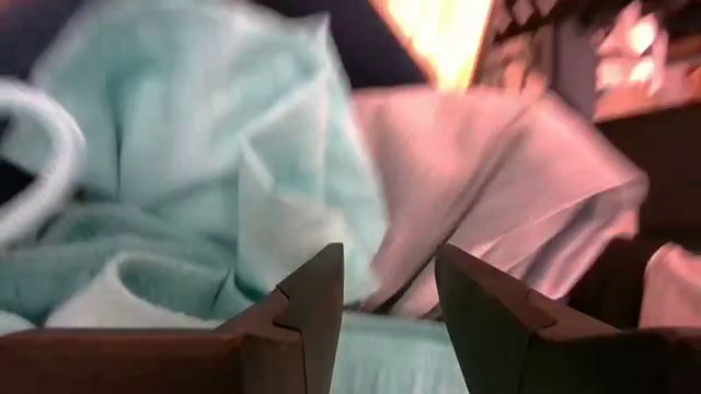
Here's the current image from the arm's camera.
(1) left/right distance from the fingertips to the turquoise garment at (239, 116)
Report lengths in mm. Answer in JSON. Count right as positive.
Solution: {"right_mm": -55}
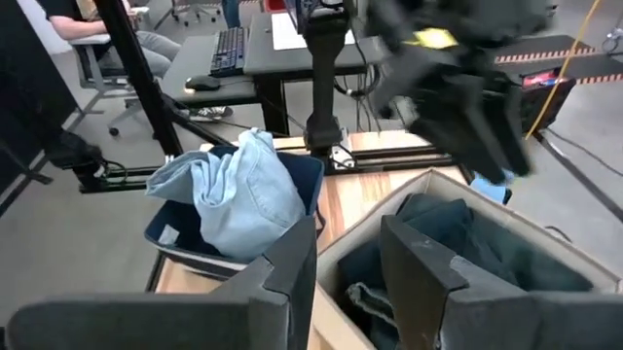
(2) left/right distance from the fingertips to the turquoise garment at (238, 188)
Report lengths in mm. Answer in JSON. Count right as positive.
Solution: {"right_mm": -140}
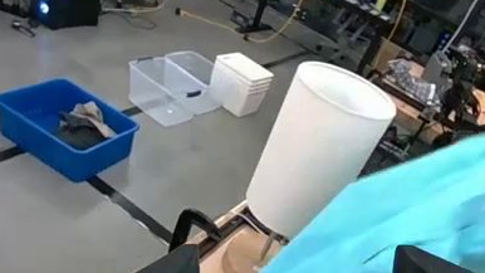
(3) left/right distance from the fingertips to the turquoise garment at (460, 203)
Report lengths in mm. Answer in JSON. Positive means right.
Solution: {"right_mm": 166}
